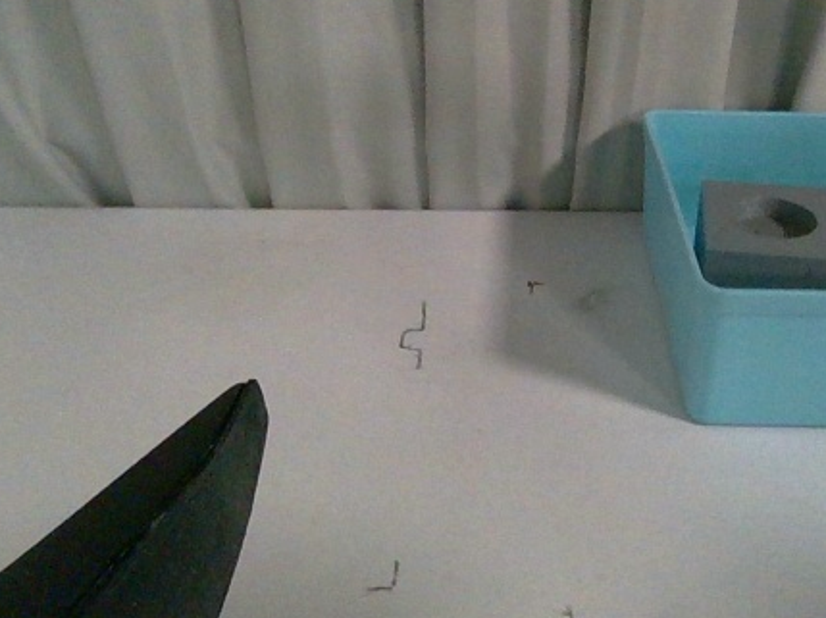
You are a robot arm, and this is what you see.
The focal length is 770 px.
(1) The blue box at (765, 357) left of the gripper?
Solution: no
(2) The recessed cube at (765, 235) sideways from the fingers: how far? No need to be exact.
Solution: 159 mm right
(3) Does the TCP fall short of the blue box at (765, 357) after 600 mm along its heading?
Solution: no
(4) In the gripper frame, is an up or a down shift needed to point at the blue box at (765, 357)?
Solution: down
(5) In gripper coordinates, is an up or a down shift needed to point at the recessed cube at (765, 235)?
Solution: down
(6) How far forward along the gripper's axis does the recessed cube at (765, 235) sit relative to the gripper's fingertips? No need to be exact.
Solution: 328 mm
